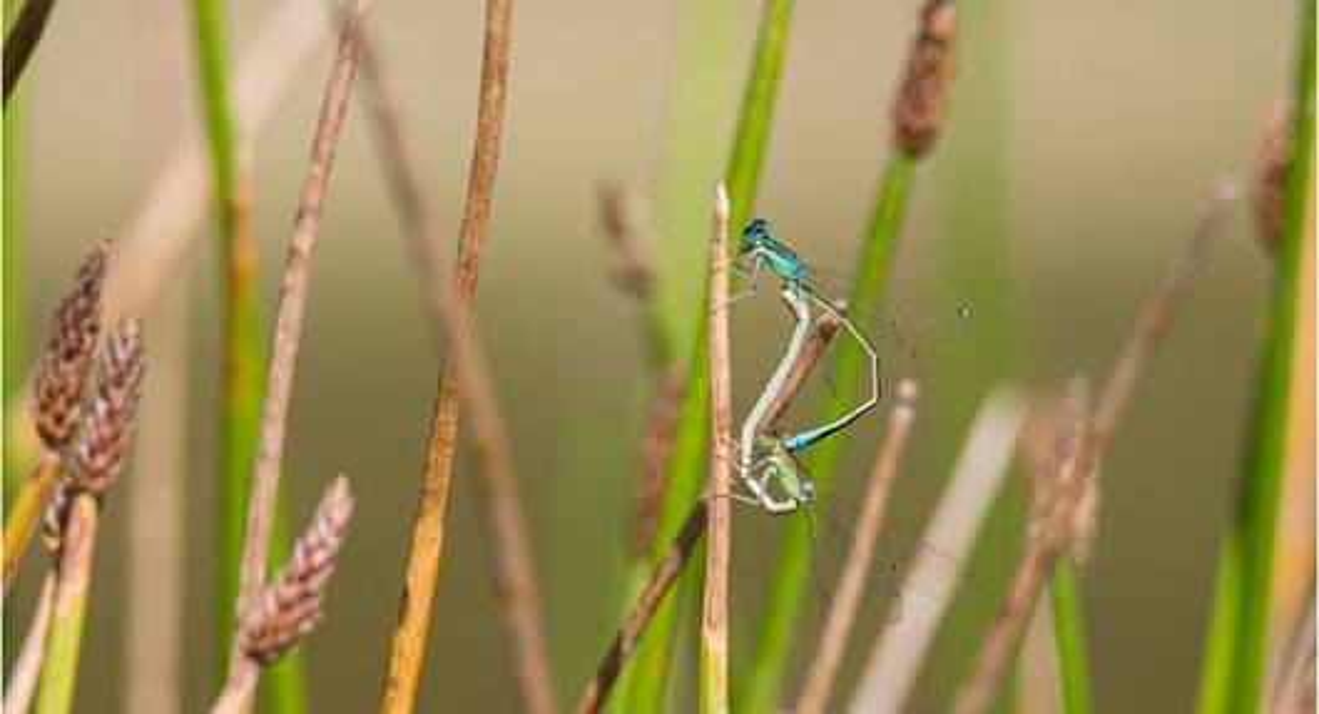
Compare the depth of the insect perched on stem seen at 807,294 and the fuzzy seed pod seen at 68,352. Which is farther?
Between the insect perched on stem seen at 807,294 and the fuzzy seed pod seen at 68,352, the object deeper in the scene is the insect perched on stem.

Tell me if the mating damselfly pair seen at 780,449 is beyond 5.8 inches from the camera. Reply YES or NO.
YES

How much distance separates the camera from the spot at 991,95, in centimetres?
The spot at 991,95 is at a depth of 45.2 centimetres.

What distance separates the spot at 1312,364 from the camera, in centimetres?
The range from the camera to the spot at 1312,364 is 38.6 centimetres.

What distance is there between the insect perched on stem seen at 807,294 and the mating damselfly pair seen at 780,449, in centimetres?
The distance from the insect perched on stem seen at 807,294 to the mating damselfly pair seen at 780,449 is 1.7 centimetres.

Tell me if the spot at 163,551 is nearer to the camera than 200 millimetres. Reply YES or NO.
NO

